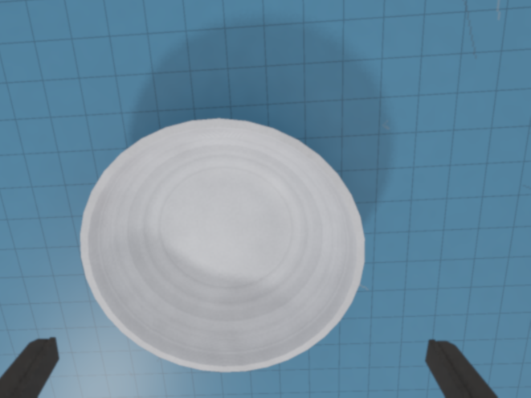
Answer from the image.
Quick check: fingertips to the spot at (451, 25), along the approach axis, how far? [cm] Leave out the unit. -> 11.3
What's the left-right and up-down distance between where the gripper is pointing and the spot at (295, 6)? [cm] Leave out the unit. Use signs: + is right and up. -> (2.0, 6.5)
how much to move the arm left or right and up or down so it lines up with the spot at (508, 138)
[cm] Leave out the unit. Count right and up as positive. -> (11.2, 1.3)
If the gripper were to line up with the spot at (451, 25), would it shift left or right? -> right
The bowl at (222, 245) sideways from the fingers: how far? [cm] Leave out the unit. Use signs: + is right. -> -0.9
What's the image-vertical offset of the spot at (451, 25) from the gripper's line in the wrist camera? [cm] Leave out the unit. Count up as positive. -> 5.8
